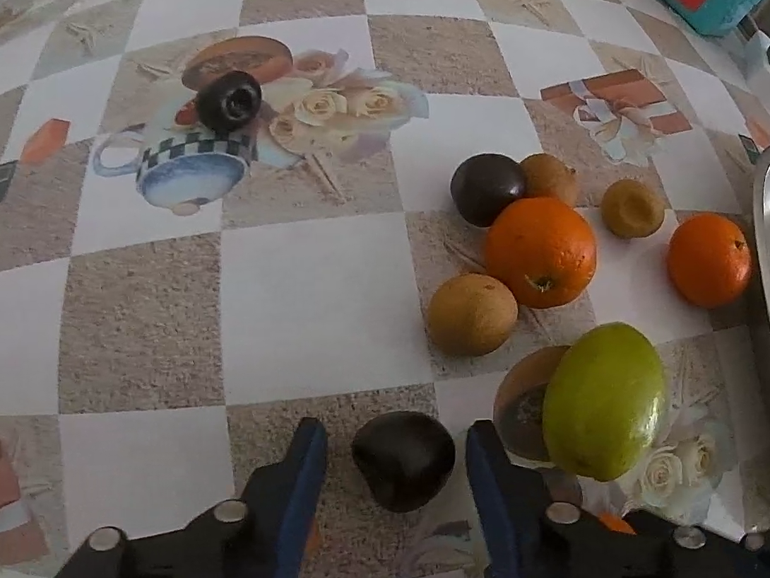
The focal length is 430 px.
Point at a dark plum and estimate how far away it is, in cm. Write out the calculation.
Position in the image: (403, 461)
Endpoints: (365, 479), (450, 435)
Span in pixels = sqrt((450 - 365)^2 + (479 - 435)^2) = 96 px
True span ≈ 2.7 cm
Depth = focal length * true span / span in pixels = 430 * 2.7 / 96 = 12.1 cm
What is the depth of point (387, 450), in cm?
11.1
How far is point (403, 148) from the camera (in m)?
0.17
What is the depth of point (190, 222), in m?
0.15
